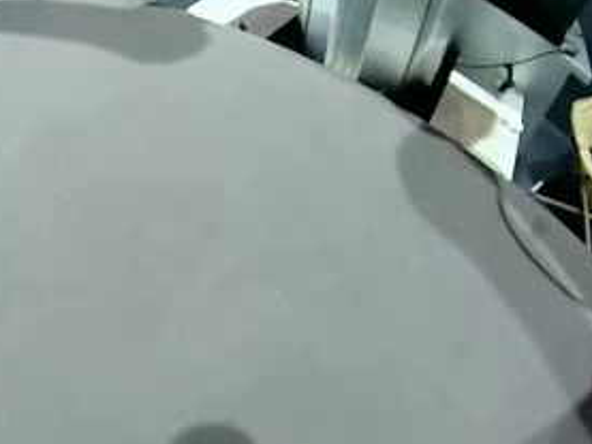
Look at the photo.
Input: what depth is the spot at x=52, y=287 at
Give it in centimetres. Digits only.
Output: 33.9
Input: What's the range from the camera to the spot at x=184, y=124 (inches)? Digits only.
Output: 18.7
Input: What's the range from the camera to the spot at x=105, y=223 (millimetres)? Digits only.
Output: 386
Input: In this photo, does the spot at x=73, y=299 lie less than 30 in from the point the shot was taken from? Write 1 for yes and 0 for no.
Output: 1
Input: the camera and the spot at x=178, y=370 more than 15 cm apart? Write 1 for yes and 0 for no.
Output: 1
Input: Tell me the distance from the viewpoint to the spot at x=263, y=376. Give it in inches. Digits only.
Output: 13.3
